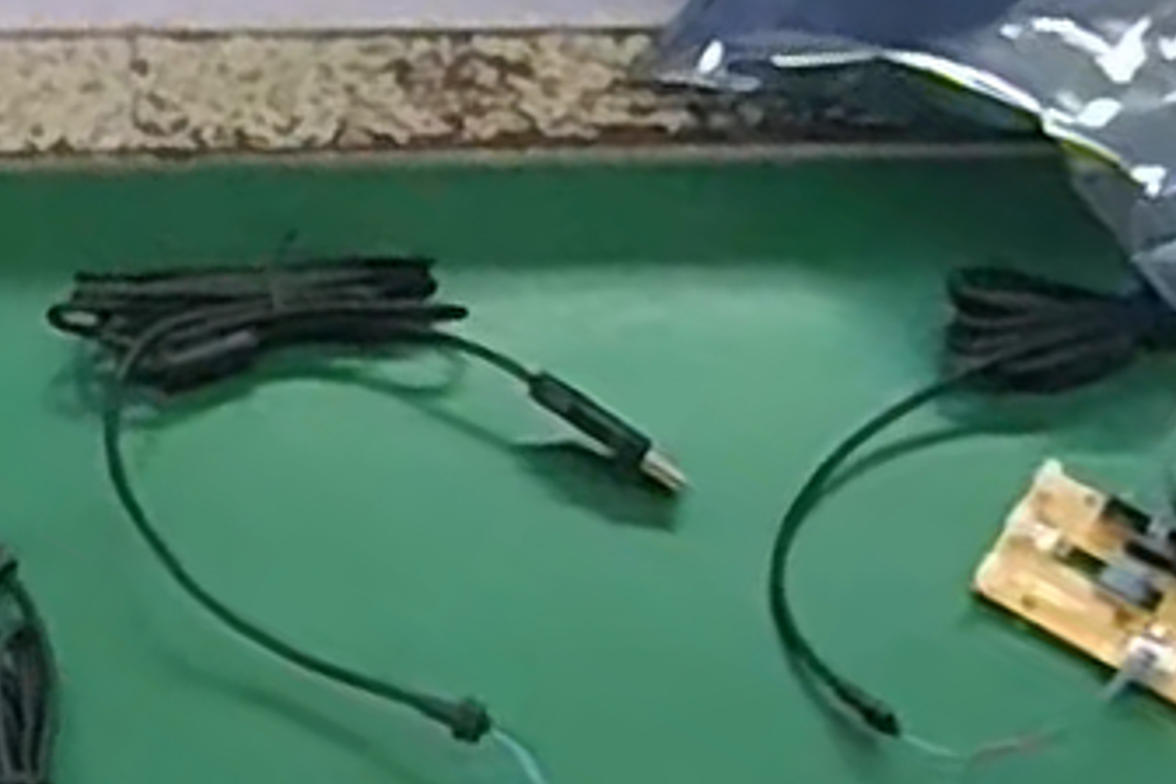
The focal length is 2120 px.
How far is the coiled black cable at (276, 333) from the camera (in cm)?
55.0
